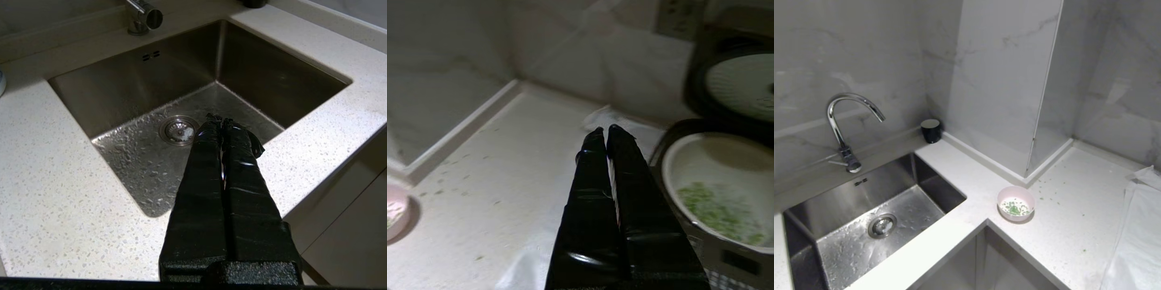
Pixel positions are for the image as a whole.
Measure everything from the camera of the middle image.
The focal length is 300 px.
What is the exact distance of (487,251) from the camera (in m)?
0.553

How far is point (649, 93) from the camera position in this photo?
74.8 cm

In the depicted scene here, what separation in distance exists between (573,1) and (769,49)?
0.478 m

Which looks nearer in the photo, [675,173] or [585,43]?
[675,173]

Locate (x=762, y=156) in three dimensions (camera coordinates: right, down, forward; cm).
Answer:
(31.6, 2.0, 51.6)

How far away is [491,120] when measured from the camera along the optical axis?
0.819 meters

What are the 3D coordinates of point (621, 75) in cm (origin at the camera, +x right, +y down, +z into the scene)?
(10.1, -17.5, 75.3)

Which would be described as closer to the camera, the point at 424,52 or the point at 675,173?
the point at 675,173

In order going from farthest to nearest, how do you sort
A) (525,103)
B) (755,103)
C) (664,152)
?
(525,103)
(664,152)
(755,103)

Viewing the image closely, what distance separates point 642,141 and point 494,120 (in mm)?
402

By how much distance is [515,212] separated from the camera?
24.17 inches

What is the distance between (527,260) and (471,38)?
1.661 feet

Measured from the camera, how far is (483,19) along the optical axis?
712 mm

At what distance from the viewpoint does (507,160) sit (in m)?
0.716

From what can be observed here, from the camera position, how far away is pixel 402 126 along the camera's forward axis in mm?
599

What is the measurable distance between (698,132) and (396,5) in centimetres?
56.8

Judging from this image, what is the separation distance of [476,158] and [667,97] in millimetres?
487

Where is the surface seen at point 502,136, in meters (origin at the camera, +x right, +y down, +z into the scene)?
(-0.203, -0.021, 0.775)

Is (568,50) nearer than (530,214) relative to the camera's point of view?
No

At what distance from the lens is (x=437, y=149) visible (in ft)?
2.261

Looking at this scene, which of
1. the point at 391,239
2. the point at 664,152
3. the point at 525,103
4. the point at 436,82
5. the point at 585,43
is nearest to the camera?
the point at 664,152

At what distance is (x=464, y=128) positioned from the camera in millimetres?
747

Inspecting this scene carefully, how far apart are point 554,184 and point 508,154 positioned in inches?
5.89
